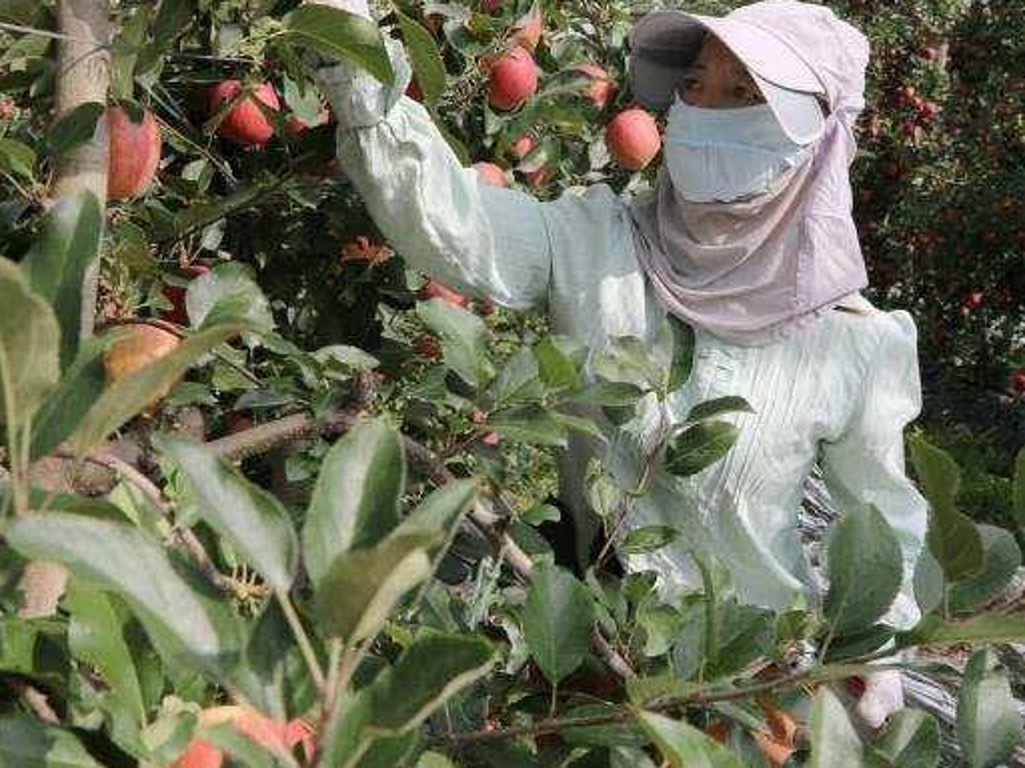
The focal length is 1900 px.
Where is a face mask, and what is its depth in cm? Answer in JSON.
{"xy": [725, 151], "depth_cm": 223.1}
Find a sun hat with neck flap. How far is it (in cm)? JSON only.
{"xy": [771, 225], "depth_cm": 228.2}
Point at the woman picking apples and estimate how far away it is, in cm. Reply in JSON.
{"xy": [699, 271], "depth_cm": 228.8}
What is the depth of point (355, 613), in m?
1.100
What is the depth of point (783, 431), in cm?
222.3
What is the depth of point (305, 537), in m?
1.154
